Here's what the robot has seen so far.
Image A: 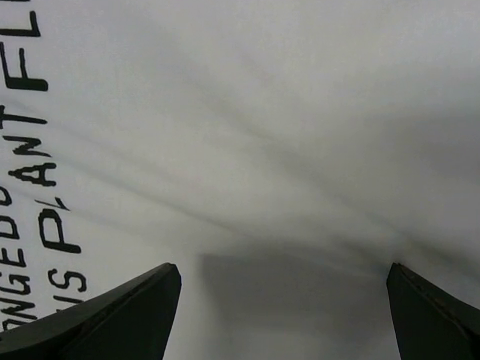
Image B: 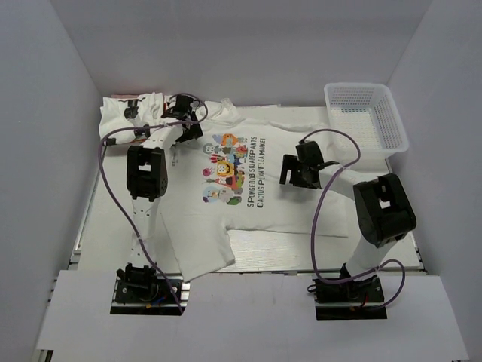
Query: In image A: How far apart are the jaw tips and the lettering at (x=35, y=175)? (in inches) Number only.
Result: 4.5
